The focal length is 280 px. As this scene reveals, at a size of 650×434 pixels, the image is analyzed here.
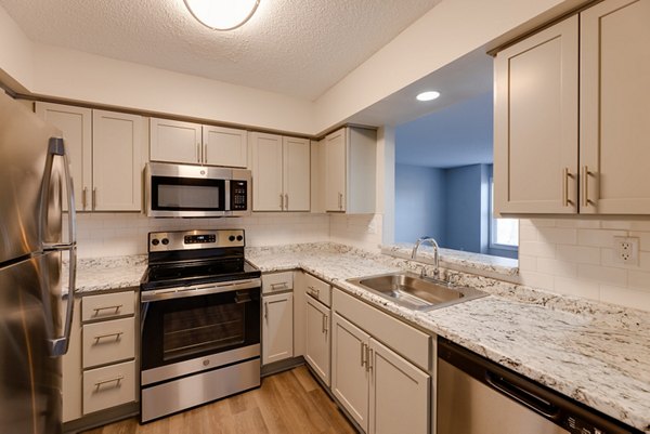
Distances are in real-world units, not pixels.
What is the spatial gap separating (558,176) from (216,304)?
208 cm

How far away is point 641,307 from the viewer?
3.61 feet

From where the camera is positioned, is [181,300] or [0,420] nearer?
[0,420]

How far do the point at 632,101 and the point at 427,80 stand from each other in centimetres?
91

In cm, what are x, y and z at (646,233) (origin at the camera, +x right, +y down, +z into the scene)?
(125, 6, 109)

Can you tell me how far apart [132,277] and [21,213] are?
1153 mm

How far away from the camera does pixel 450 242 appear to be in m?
7.43

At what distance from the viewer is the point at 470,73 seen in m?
1.54

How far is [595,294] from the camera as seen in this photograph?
1.22 meters

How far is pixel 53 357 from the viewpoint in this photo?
1129 mm

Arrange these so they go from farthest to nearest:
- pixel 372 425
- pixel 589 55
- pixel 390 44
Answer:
pixel 390 44, pixel 372 425, pixel 589 55

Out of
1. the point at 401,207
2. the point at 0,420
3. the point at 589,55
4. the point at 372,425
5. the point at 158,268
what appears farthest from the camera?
the point at 401,207

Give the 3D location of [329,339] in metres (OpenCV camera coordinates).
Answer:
(0.03, 0.87, 1.98)

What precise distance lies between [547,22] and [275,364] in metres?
2.72

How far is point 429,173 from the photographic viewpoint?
7305 millimetres

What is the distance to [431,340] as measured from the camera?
3.93 ft

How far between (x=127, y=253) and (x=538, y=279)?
2.89 m

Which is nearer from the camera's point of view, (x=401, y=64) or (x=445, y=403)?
(x=445, y=403)

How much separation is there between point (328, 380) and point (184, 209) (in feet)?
5.50

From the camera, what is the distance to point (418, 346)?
1.25 m

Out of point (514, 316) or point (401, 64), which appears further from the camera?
point (401, 64)

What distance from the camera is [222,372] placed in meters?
2.03

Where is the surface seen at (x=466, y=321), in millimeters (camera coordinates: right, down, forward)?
(598, 444, 1184)
